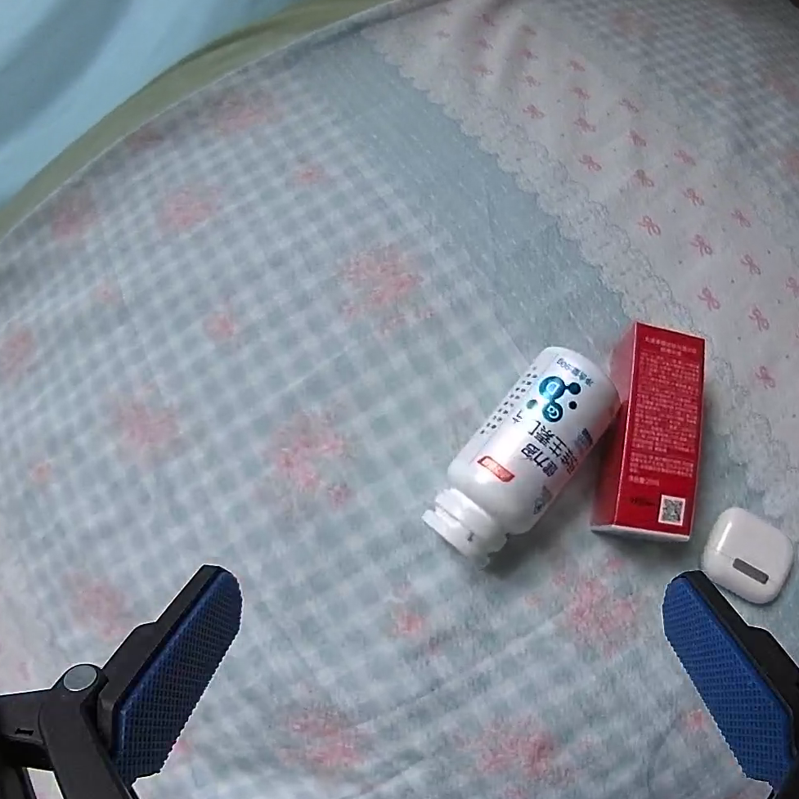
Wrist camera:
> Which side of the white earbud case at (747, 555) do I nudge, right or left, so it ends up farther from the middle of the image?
left
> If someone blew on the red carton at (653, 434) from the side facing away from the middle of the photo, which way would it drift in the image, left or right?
left
